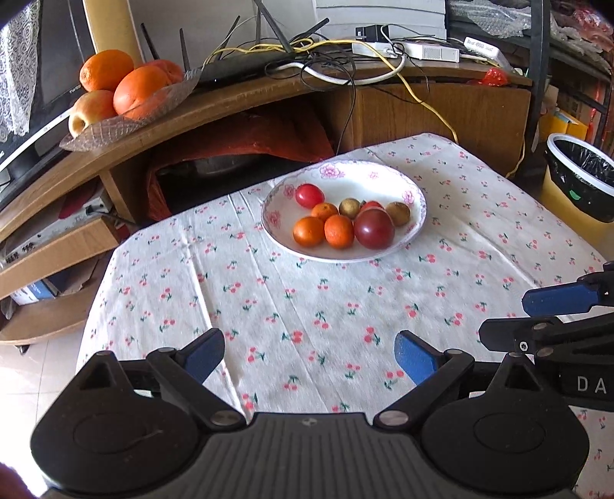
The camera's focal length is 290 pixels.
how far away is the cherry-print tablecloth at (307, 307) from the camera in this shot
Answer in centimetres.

The cherry-print tablecloth at (307, 307) has a depth from the camera of 25.4 cm.

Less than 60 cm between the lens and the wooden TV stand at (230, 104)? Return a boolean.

true

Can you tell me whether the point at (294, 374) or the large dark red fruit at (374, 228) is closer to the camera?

For the point at (294, 374) versus the large dark red fruit at (374, 228), closer to the camera is the point at (294, 374).

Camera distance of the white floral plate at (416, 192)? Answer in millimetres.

Measured from the camera, the white floral plate at (416, 192) is 295 mm away.

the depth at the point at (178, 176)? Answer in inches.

Relative to the camera, the point at (178, 176) sits at a depth of 16.8 in.

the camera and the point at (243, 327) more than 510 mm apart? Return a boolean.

false

